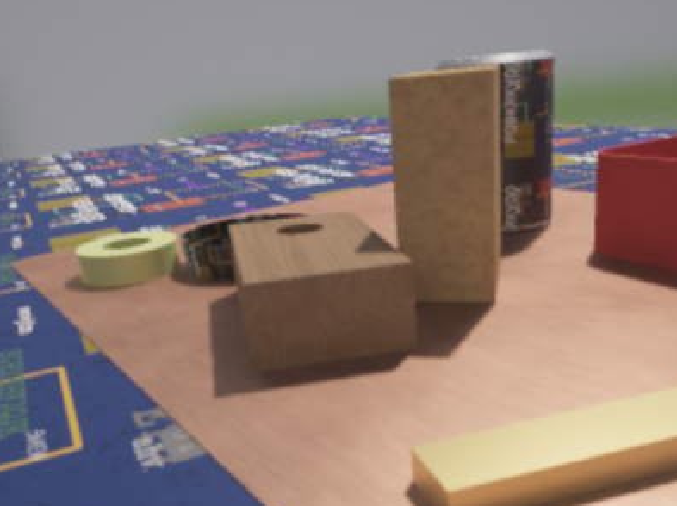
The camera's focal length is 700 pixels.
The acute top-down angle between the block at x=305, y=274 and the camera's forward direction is 10°.
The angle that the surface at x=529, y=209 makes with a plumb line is 0°.
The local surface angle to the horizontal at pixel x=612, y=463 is 90°.
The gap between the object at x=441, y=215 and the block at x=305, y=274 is 9 mm.
